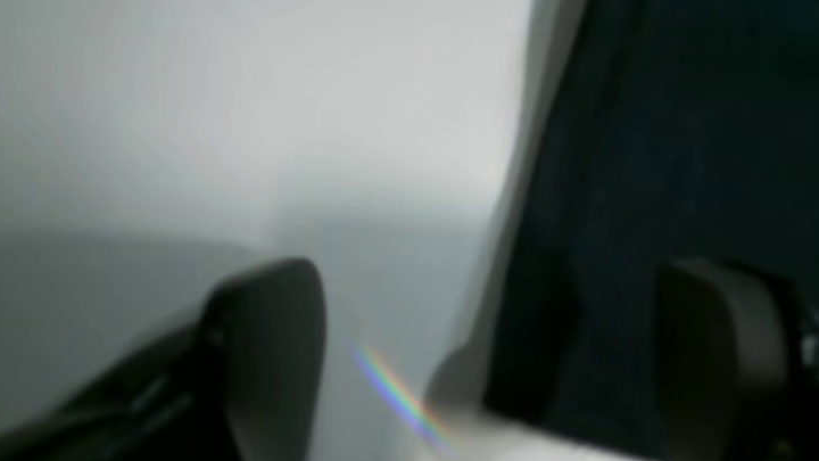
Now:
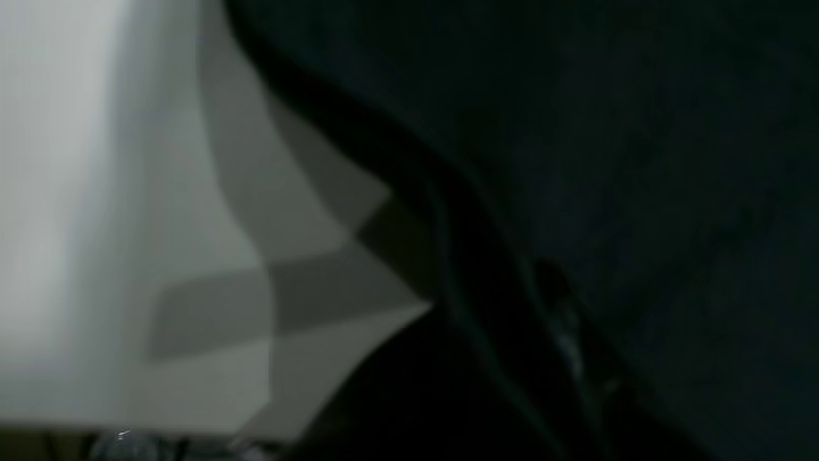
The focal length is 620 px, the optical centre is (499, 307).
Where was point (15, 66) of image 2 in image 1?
[464, 292]
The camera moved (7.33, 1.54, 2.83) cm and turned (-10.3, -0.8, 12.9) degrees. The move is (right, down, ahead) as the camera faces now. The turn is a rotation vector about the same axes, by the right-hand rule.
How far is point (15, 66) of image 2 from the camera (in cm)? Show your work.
Match in image 1: (464, 292)
Lens distortion: small
Corrected for the turn = (464, 292) rotated by (10.3, 0.8, -12.9) degrees = (457, 187)
Parallax in x = 457 - 15 = 442 px
Pixels from centre = 457 - 499 = -42 px
Depth = (focal length · move right - pixels from centre · move ahead) / parallax = (620 · 7.33 - (-42) · 2.83) / 442 = (4544.6 - (-118.86)) / 442 = 4663.46 / 442 = 10.6 cm
